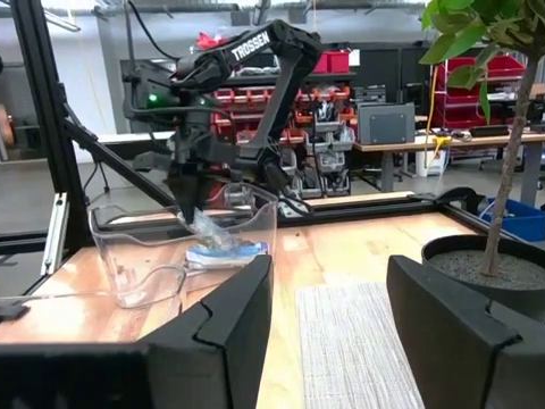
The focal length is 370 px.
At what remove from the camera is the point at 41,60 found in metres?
0.638

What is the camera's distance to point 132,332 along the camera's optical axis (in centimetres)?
42.9

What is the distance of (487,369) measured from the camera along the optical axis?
0.058m

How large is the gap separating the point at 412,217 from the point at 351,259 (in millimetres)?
286

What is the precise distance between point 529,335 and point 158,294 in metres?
0.509

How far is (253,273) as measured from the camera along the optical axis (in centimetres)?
9.0

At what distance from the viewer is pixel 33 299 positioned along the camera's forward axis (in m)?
0.516

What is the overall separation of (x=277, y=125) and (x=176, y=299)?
0.381 metres

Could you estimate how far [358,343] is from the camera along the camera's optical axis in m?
0.387

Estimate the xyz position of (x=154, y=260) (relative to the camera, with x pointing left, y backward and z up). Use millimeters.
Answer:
(184, -589, -88)

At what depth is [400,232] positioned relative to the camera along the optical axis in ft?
2.349

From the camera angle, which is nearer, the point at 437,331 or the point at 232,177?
the point at 437,331

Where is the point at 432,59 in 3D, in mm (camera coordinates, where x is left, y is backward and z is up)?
(-126, -282, 115)

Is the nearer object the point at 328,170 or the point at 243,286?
the point at 243,286

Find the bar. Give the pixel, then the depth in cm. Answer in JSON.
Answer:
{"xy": [203, 232], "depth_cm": 58.3}

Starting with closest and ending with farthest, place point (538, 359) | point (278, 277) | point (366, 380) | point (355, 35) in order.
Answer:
point (538, 359) < point (366, 380) < point (278, 277) < point (355, 35)

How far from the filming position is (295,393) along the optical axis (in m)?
0.323

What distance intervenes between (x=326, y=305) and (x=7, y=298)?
0.427 metres
